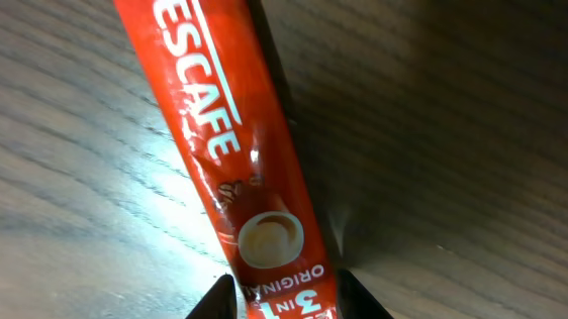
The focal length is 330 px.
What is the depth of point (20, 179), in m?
0.099
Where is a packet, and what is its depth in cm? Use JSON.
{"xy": [192, 35], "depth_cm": 7.3}
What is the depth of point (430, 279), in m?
0.103
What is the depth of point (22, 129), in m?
0.093
